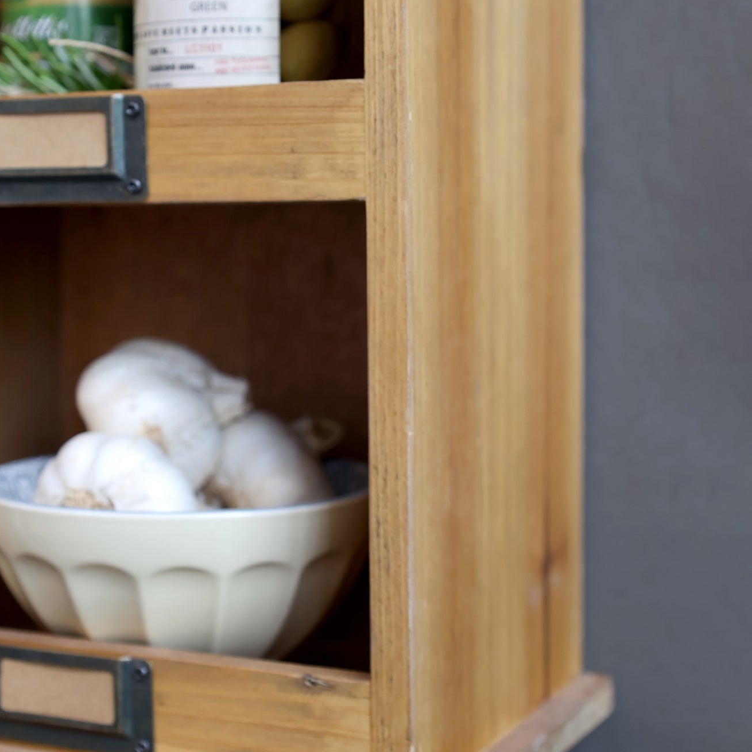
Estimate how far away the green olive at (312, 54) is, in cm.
63.7
